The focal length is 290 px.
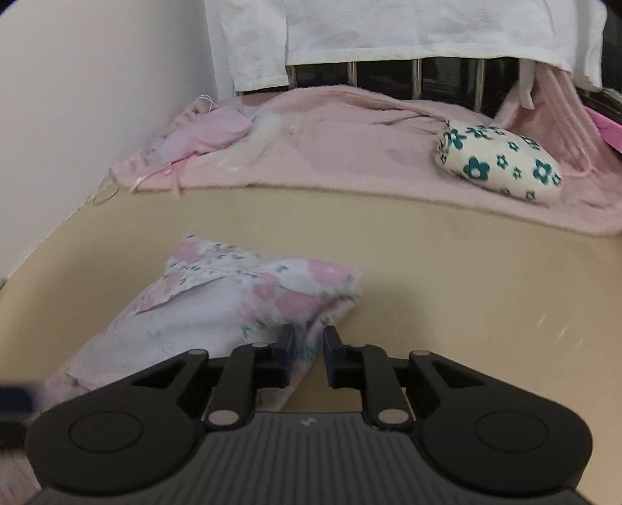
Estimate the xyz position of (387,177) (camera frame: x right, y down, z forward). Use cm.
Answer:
(8.8, -9.7, 30.7)

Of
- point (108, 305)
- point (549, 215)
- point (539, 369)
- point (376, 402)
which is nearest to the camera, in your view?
point (376, 402)

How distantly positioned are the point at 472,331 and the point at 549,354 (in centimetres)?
6.4

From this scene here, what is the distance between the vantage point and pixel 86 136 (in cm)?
36.9

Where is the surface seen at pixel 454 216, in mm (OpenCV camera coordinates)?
(146, -49, 263)

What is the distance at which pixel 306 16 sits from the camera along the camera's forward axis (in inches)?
15.39

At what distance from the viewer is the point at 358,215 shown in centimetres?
27.5

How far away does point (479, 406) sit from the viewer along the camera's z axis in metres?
0.056

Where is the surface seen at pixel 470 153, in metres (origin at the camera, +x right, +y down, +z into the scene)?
(0.171, -0.118, 0.258)

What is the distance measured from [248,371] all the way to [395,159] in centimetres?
33.7

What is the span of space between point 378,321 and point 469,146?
21.9 centimetres

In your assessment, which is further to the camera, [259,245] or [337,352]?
[259,245]

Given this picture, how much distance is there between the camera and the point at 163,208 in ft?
1.087

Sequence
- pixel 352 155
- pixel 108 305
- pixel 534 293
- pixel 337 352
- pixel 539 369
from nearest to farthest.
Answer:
pixel 337 352, pixel 539 369, pixel 534 293, pixel 108 305, pixel 352 155

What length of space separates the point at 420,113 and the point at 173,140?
436mm

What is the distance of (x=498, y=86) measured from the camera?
403 millimetres

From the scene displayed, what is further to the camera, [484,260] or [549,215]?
[549,215]

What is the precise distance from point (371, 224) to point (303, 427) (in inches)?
8.85

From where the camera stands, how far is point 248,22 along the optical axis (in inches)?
15.71

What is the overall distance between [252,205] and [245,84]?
0.356 m

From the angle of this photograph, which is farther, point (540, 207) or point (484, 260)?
point (540, 207)

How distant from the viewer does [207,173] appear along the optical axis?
1.192 feet

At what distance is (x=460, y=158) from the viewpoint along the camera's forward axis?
0.870 ft
